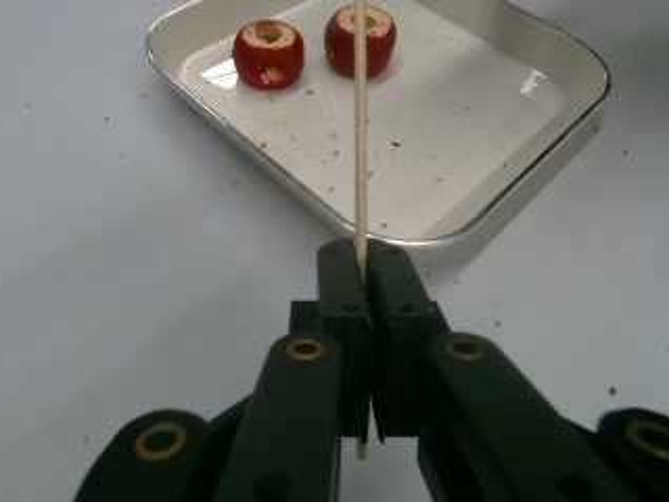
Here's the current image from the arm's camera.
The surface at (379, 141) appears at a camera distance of 0.18 metres.
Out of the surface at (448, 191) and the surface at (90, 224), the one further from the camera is the surface at (448, 191).
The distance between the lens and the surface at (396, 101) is 0.19 metres.
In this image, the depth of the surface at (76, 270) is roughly 0.14 metres.
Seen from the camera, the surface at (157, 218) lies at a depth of 0.15 metres.
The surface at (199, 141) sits 0.17 metres from the camera.
